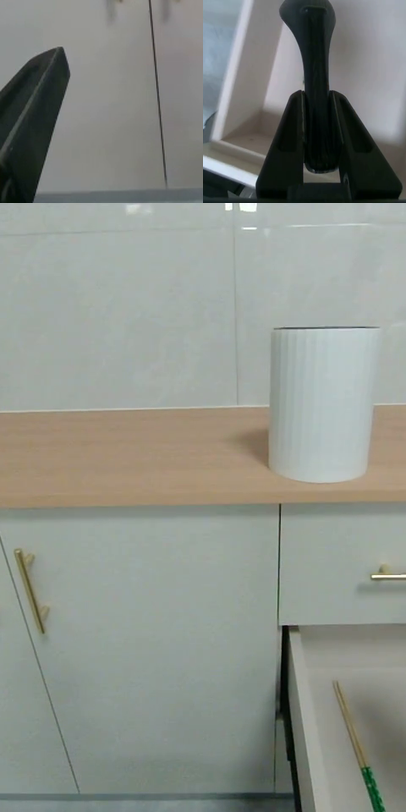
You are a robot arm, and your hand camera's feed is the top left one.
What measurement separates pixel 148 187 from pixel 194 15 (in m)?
0.416

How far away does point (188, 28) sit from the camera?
22.37 inches

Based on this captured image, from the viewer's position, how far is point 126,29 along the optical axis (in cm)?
58.7

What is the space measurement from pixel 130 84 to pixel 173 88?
7.4cm

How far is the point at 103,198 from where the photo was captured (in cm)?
94.0

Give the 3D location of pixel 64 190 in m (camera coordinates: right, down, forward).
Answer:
(-0.075, 0.188, 0.862)

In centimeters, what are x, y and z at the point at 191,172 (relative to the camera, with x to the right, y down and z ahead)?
(18.5, 14.6, 78.1)

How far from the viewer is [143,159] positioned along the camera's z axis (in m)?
0.774

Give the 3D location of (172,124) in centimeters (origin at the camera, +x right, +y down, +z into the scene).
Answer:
(12.9, 4.2, 70.2)

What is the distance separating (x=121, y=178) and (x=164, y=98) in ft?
0.758

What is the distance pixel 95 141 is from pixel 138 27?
0.267m

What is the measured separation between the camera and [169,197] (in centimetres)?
90.5

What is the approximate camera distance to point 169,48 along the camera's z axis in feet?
1.959

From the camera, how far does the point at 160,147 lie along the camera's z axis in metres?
0.746

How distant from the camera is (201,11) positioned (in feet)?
1.790

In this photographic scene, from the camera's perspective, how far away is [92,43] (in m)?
0.612
